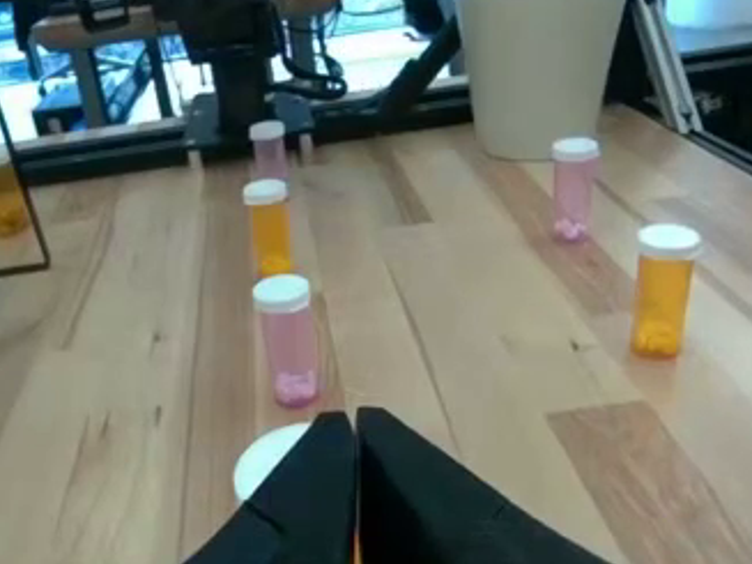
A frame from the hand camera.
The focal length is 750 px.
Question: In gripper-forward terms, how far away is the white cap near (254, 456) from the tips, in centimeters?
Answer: Roughly 11.1 centimeters.

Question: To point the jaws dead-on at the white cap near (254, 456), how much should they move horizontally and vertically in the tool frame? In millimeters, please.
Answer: 18 millimeters left, 69 millimeters down.

